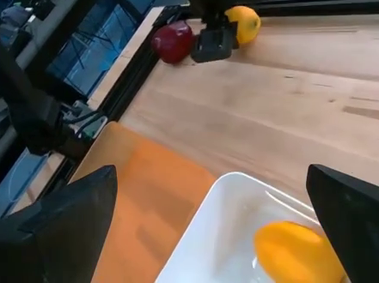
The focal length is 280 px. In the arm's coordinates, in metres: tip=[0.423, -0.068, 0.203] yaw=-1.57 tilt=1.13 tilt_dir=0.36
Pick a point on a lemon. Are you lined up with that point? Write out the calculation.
Lemon: at (244, 22)
Where the gripper would land, going straight down: (349, 267)
Gap right in the picture: about -0.035 m
Gap up in the picture: about 0.343 m
Picture right, in the arm's axes = (cos(yaw), sin(yaw)) = (cos(-1.57), sin(-1.57)) = (0.001, -1.000)
Picture up, in the arm's axes = (-sin(yaw), cos(yaw)) = (1.000, 0.001)
Move = gap right * picture right + gap up * picture up = -0.035 * (0.001, -1.000) + 0.343 * (1.000, 0.001) = (0.343, 0.035) m
Goal = tip + move = (0.423, -0.068) + (0.343, 0.035) = (0.766, -0.033) m
Length of the move = sqrt(0.343^2 + 0.035^2) = 0.345 m
Lined up (within 0.02 m)? 0.345 >= 0.02, so no
